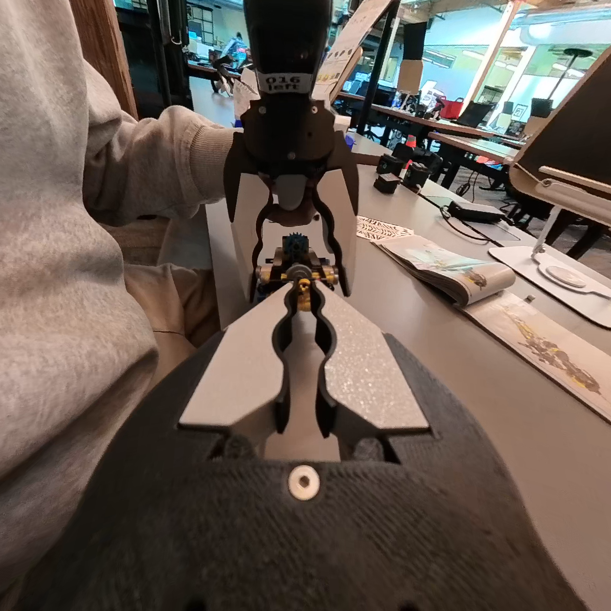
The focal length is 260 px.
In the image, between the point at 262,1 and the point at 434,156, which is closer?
the point at 262,1

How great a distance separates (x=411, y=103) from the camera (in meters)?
2.666

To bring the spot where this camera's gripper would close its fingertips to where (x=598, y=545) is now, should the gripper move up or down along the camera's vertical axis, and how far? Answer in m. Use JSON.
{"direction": "down", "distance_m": 0.177}

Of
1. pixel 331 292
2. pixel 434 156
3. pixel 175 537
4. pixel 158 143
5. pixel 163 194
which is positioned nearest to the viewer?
pixel 175 537

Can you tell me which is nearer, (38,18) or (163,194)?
(38,18)

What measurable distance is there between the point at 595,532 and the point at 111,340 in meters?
0.359

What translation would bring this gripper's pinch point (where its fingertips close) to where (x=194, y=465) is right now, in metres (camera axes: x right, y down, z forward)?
(-0.024, 0.049, -0.097)

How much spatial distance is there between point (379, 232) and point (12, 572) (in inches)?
21.27

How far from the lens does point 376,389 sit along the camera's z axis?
73 mm

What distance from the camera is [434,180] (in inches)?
99.74

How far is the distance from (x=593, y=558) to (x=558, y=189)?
0.442m

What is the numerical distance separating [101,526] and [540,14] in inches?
333.74

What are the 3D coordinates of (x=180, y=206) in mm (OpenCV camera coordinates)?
(-155, -123, 319)

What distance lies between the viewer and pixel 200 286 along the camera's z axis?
1.176ft

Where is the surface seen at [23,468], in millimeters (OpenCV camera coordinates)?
(-138, 80, 125)

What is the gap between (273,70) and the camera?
0.542 feet

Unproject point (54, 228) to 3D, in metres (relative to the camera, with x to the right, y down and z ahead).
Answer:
(-0.182, -0.056, 0.186)

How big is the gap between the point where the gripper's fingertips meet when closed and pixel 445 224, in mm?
578

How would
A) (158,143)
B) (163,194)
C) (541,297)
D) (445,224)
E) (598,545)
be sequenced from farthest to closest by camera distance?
(445,224) > (541,297) > (163,194) > (158,143) > (598,545)

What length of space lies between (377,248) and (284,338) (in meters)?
0.388

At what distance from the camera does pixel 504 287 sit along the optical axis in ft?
1.265

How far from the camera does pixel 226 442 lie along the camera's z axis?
6.2 cm

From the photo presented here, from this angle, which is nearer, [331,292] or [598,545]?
[331,292]

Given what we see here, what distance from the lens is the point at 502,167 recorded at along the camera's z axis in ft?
5.908

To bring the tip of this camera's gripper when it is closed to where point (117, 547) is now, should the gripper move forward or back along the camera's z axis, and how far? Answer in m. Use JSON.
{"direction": "back", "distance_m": 0.111}

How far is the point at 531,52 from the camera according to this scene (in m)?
4.920

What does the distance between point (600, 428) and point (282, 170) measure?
38.1 cm
